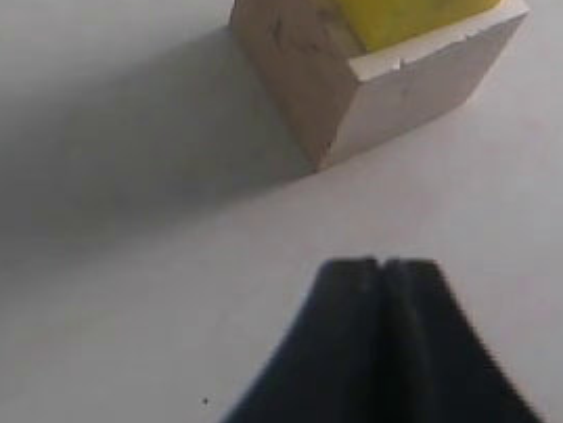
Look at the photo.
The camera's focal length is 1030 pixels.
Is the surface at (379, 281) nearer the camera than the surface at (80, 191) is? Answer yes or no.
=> yes
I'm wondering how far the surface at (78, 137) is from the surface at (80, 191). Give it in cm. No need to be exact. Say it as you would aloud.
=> two centimetres
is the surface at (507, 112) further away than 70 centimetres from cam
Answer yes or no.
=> no
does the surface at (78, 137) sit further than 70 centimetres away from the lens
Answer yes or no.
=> no
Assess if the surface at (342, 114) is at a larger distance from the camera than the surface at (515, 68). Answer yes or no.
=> no
